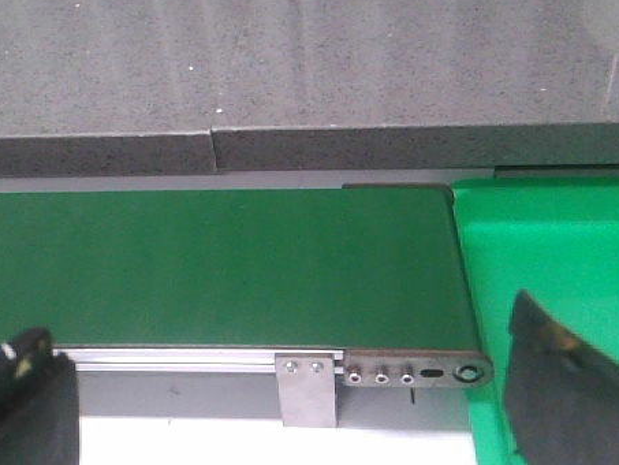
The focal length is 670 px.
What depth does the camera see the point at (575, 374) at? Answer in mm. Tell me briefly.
That's 95 millimeters.
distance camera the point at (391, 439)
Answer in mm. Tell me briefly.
Approximately 421 millimeters.
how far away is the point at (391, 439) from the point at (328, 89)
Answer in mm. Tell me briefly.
Straight line: 284 millimeters.
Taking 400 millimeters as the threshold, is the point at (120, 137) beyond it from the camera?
Yes.
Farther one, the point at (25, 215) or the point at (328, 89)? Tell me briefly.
the point at (328, 89)
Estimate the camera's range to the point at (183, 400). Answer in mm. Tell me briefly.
Close to 446 millimeters.
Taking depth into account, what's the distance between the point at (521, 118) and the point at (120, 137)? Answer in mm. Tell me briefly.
That's roughly 308 millimeters.
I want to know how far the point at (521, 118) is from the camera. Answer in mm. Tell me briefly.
Somewhere near 512 millimeters.
